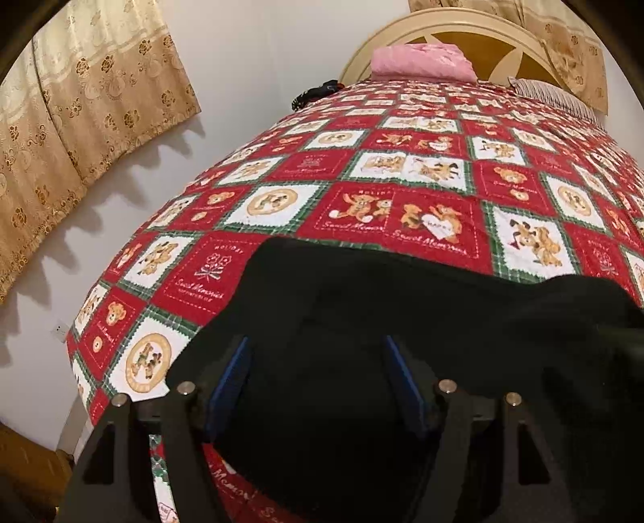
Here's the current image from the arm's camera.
| the surface at (468, 251) camera distance | 15 centimetres. |
| distance camera to the surface at (215, 91) | 107 centimetres. |
| the surface at (129, 132) depth from viewpoint | 69 centimetres. |
| the surface at (509, 277) camera depth | 12 centimetres. |
| distance camera to the surface at (294, 81) | 147 centimetres. |
